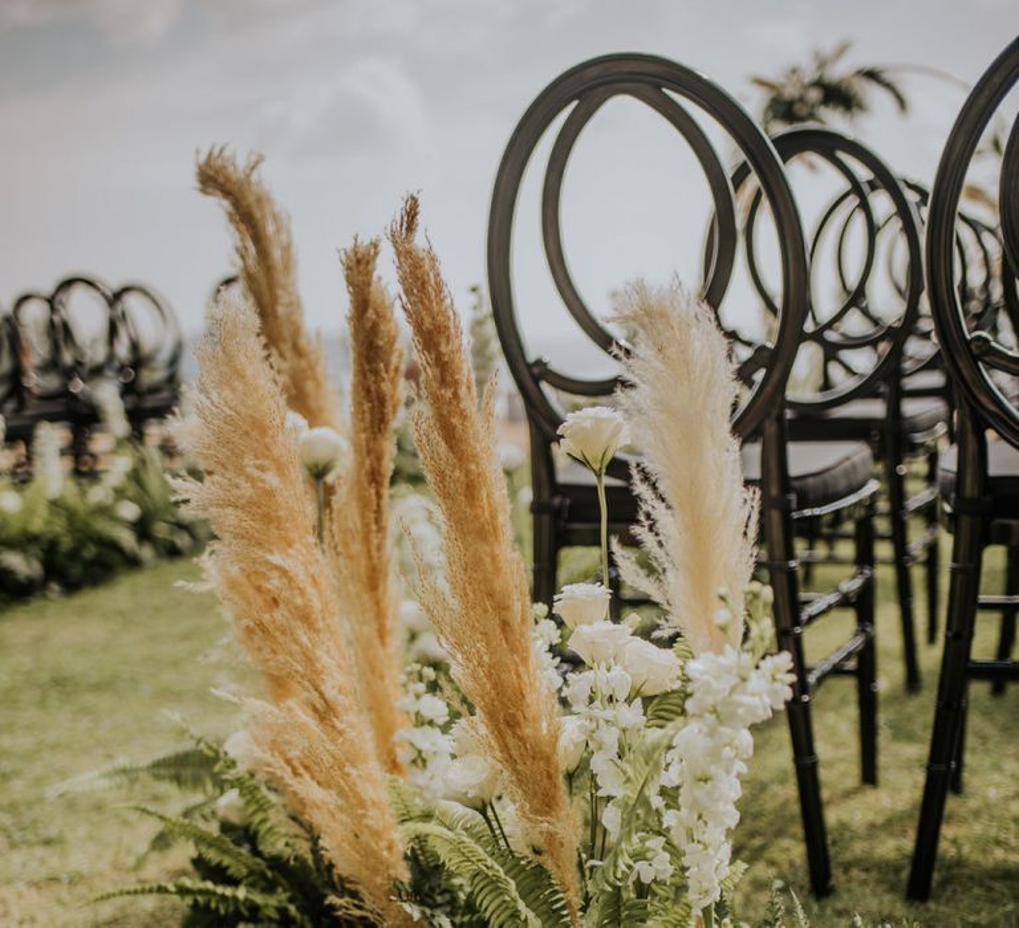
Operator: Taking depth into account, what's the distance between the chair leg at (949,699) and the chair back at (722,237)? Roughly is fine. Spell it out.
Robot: Two feet.
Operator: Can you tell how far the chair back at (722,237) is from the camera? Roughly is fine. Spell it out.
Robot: Five feet.
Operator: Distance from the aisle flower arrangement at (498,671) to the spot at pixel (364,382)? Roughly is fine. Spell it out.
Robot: One foot.
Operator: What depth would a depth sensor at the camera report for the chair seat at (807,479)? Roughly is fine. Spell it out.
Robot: Six feet.
